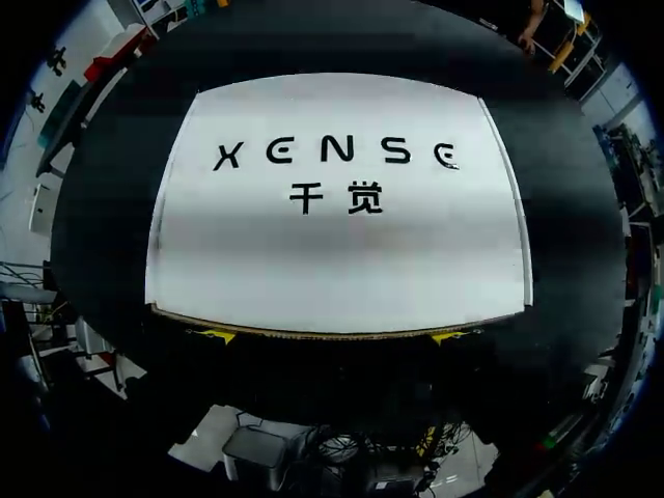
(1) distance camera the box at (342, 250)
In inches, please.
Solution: 3.3in.
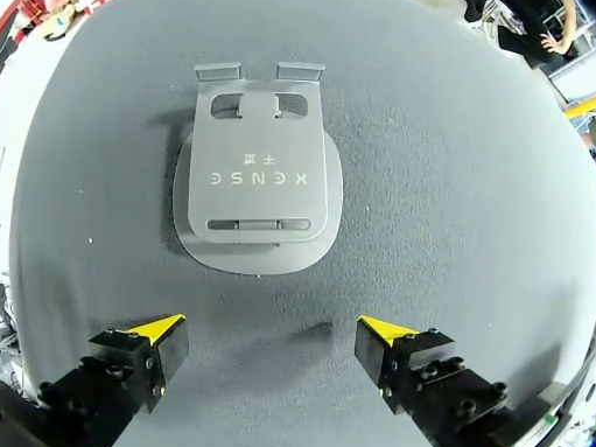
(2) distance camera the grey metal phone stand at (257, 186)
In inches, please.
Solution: 3.9in.
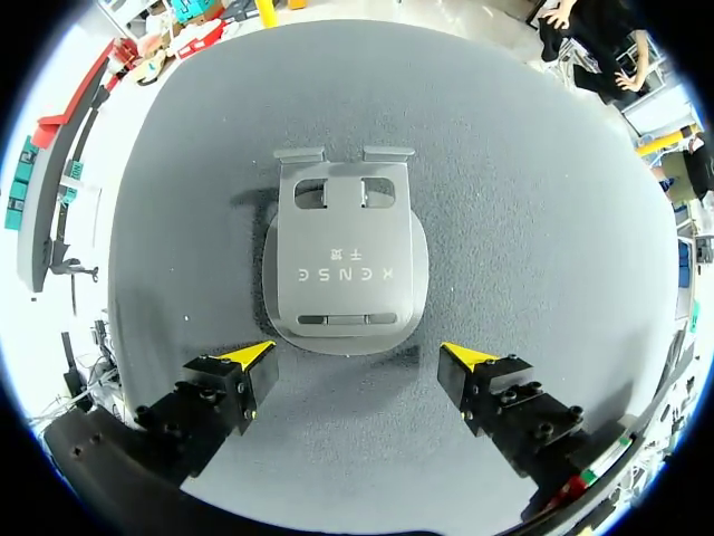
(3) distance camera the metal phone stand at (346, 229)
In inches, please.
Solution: 3.9in.
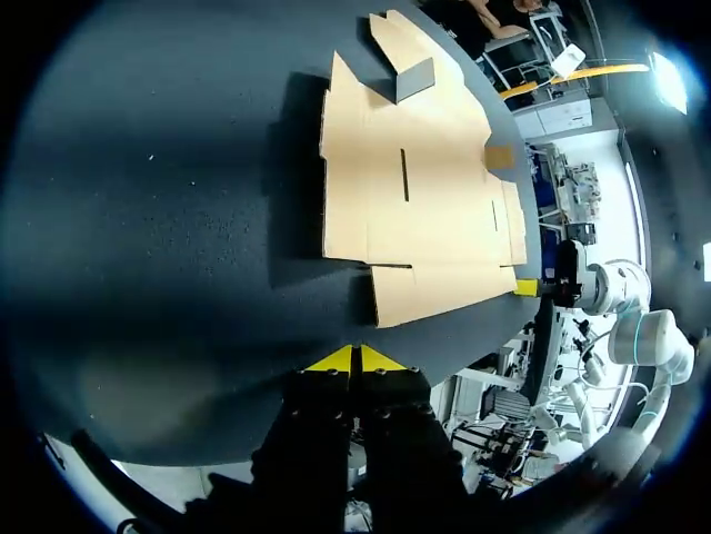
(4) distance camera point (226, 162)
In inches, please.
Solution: 3.6in.
